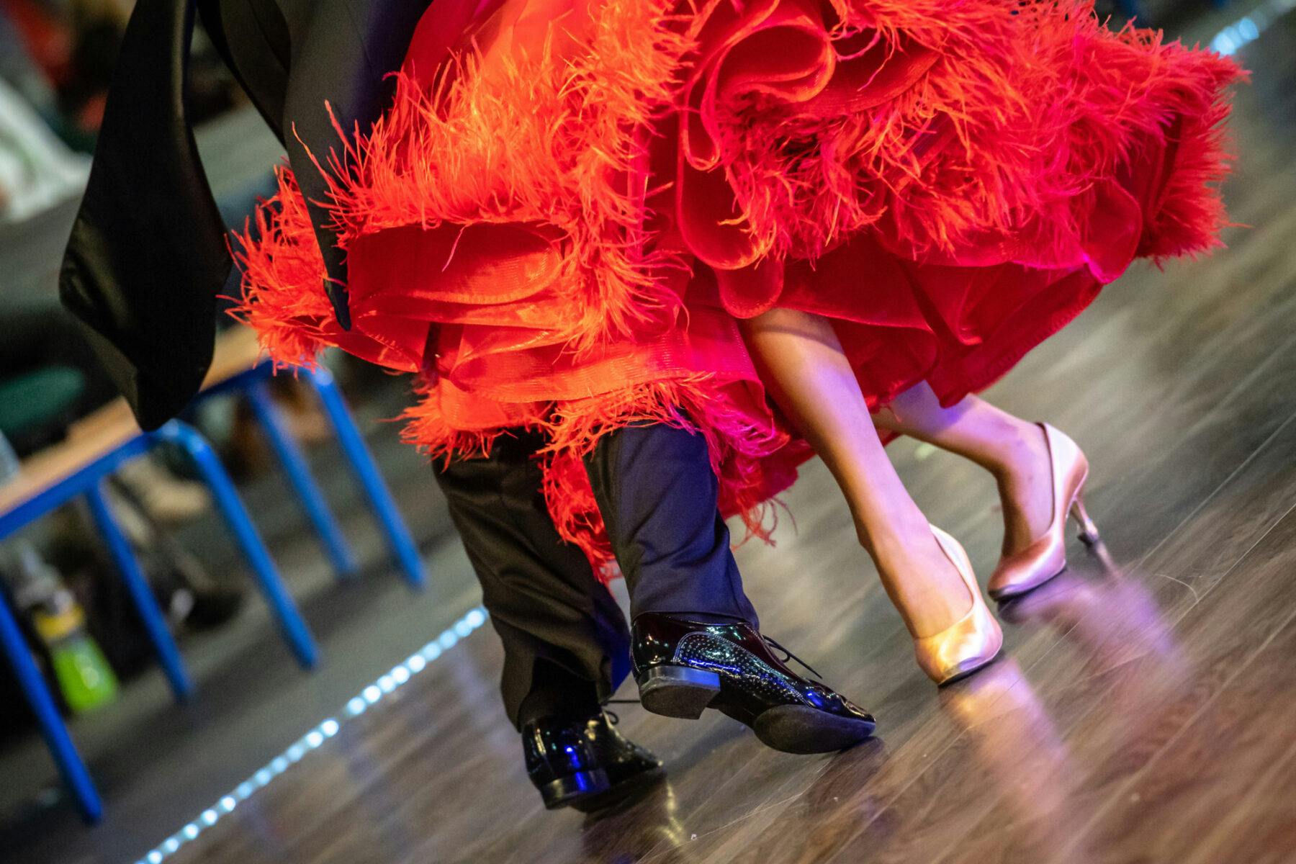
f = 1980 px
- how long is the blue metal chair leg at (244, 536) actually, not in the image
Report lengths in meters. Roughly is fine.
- 0.5 m
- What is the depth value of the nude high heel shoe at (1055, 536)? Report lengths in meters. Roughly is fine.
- 2.0 m
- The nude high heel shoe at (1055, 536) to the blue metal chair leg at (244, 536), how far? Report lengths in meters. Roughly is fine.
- 1.8 m
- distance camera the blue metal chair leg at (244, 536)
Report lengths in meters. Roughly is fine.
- 3.4 m
